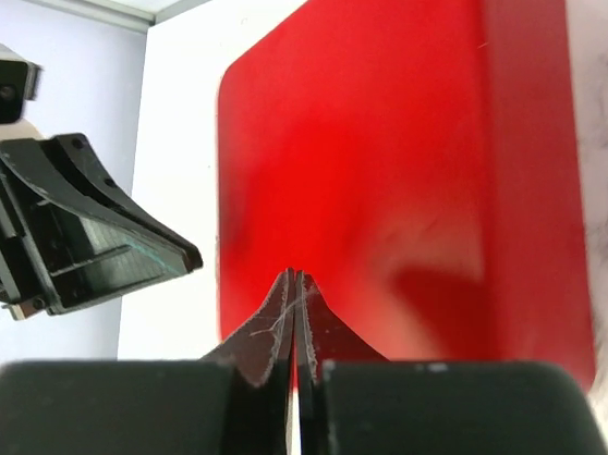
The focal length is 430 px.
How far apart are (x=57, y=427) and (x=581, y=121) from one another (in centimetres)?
18.8

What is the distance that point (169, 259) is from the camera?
220 mm

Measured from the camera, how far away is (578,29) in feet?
0.536

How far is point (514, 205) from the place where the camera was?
128mm

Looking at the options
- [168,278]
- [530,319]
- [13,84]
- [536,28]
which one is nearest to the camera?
[530,319]

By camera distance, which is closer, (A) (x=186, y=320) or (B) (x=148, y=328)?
(A) (x=186, y=320)

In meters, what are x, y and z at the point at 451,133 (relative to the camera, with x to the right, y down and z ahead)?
(0.046, -0.029, 0.131)

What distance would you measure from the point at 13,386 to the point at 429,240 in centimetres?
12.1

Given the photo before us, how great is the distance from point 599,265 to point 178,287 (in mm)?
433

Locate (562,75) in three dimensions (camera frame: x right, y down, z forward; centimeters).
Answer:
(9.7, -5.7, 15.8)

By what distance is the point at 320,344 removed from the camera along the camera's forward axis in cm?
8.5

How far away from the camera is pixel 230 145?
25.3 cm

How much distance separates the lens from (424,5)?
0.141 meters

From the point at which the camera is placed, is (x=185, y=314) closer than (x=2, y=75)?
No

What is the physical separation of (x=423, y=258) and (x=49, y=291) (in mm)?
205

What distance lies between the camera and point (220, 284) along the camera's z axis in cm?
25.9

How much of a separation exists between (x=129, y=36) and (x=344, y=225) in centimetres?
66.2

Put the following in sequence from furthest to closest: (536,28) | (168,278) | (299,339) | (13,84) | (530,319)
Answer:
(13,84) > (168,278) > (536,28) > (530,319) > (299,339)

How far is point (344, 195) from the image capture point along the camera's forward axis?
0.169m

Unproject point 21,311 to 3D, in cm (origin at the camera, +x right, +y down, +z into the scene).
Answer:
(-15.2, 4.5, 22.6)

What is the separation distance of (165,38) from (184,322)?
0.376 metres

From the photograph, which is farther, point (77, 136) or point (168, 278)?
point (77, 136)

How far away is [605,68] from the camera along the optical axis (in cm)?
15.6
